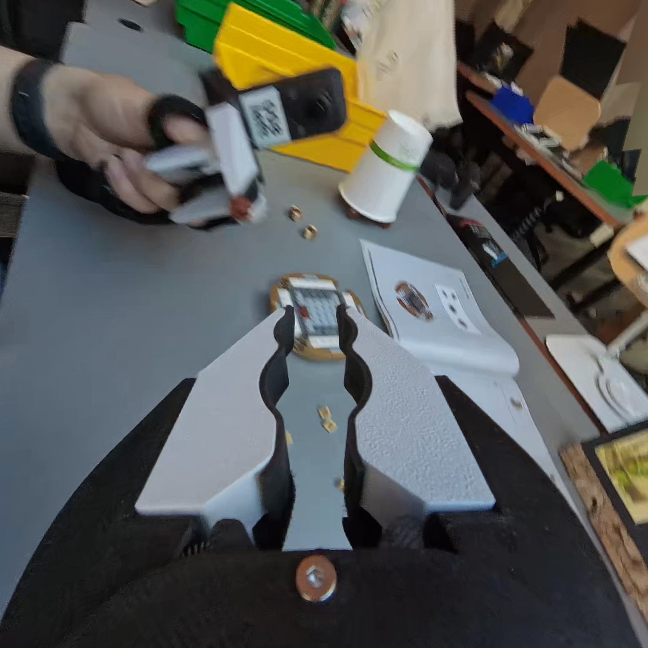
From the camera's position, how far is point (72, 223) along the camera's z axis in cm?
29.1

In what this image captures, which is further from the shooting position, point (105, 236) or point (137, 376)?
point (105, 236)

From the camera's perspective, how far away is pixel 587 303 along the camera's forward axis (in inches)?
72.30

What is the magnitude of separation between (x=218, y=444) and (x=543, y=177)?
2192 mm

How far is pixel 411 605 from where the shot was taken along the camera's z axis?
46 millimetres

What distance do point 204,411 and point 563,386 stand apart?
0.503 m

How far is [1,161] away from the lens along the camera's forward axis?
1.075ft

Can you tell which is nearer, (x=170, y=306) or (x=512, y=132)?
(x=170, y=306)

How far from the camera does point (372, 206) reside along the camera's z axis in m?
0.476

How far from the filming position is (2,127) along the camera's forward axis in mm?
251

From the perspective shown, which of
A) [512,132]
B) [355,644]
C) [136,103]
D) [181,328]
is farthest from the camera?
[512,132]

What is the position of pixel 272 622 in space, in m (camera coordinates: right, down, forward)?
(-0.007, 0.040, 0.044)

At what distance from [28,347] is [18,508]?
98 millimetres

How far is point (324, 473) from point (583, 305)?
2.133 metres

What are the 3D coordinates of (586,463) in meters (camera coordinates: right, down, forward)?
(0.260, 0.139, 0.336)

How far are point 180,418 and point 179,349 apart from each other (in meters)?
0.194

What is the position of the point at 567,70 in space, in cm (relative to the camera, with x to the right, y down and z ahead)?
(118.9, -122.7, 174.5)

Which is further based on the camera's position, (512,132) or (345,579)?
(512,132)

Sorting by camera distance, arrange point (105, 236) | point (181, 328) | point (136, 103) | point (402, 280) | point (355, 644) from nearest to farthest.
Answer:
point (355, 644) < point (136, 103) < point (181, 328) < point (105, 236) < point (402, 280)

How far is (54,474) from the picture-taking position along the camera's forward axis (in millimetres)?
182

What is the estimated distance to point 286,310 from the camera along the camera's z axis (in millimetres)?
128

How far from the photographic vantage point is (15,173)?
335 mm

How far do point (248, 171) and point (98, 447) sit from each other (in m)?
0.179
